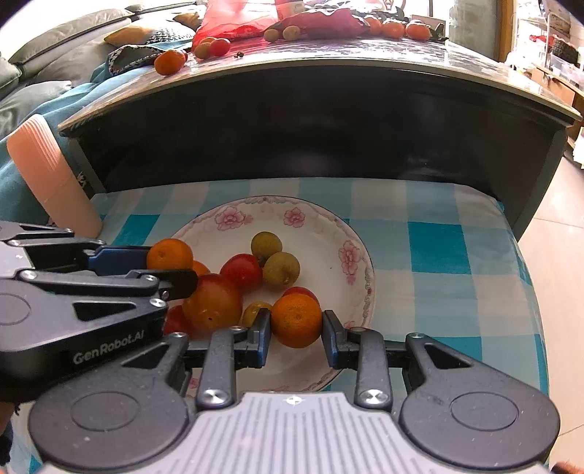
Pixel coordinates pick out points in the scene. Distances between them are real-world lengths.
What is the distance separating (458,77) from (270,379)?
27.1 centimetres

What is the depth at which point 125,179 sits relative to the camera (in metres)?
0.338

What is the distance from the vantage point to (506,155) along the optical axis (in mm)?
203

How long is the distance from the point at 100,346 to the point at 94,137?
34.9 cm

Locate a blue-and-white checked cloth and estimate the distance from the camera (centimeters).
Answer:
[434,237], 22.6 centimeters

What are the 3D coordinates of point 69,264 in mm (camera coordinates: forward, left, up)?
(118, 128, -6)

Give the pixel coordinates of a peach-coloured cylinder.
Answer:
(51, 175)

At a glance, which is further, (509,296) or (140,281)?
(509,296)

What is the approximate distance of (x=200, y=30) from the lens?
0.495 m

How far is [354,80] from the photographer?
0.616 ft

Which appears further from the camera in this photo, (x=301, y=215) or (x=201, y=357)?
(x=301, y=215)

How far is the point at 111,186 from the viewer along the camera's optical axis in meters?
0.356

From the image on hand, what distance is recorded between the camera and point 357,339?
0.101m

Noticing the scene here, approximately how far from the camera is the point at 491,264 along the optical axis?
0.647 ft

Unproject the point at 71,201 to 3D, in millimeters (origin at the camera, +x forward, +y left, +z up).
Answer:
(248, 270, 66)

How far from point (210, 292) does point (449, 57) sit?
0.335m

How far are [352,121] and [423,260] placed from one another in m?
0.139

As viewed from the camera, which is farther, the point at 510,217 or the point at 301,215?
the point at 510,217

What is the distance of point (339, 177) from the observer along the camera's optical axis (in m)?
0.280
